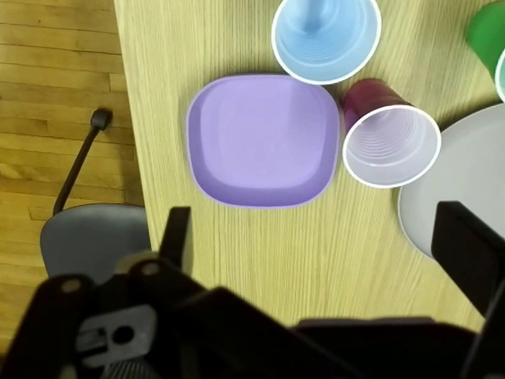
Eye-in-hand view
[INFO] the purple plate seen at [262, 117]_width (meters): 0.191
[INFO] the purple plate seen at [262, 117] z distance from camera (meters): 0.558
